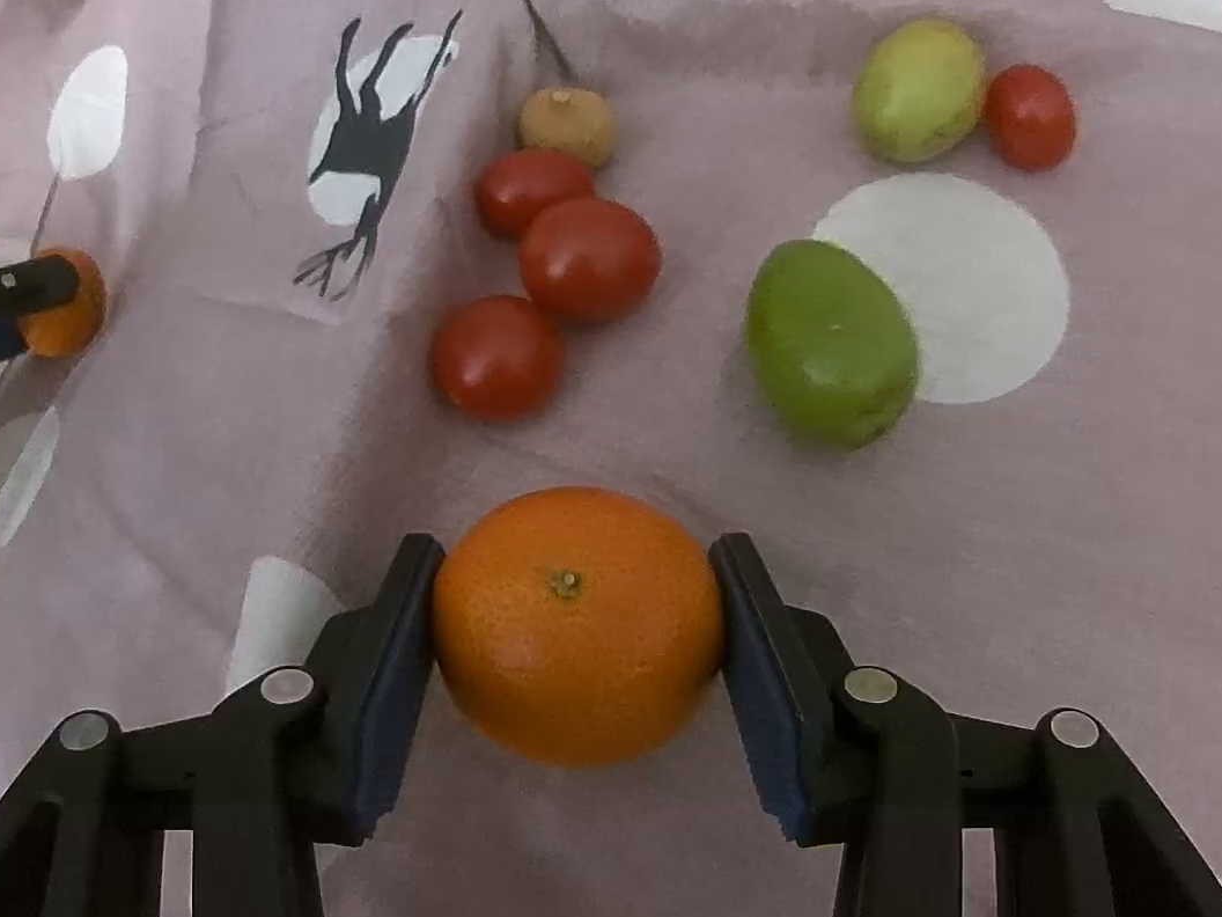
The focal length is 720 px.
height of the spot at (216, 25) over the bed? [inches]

Approx. 1.8 in

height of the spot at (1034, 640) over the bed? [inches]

Approx. 0.0 in

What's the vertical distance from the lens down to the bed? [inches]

Approx. 5.5 in

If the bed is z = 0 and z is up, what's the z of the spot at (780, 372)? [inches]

Approx. 0.8 in

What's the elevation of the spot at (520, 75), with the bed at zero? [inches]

Approx. 0.9 in

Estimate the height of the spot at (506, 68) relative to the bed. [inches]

Approx. 1.1 in

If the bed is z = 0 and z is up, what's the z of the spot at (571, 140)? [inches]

Approx. 0.6 in

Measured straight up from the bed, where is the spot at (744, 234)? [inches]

Approx. 0.0 in

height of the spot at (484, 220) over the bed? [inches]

Approx. 0.7 in

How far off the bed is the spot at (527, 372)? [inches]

Approx. 0.6 in

